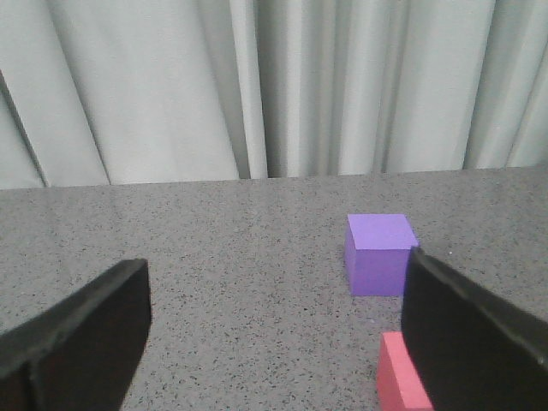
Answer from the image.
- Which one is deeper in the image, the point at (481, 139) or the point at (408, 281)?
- the point at (481, 139)
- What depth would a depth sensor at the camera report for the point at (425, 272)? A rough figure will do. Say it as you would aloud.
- four inches
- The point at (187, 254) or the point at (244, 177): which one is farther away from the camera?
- the point at (244, 177)
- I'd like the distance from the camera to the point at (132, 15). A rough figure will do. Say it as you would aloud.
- twenty-one inches
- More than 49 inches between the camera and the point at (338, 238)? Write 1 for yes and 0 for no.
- 0
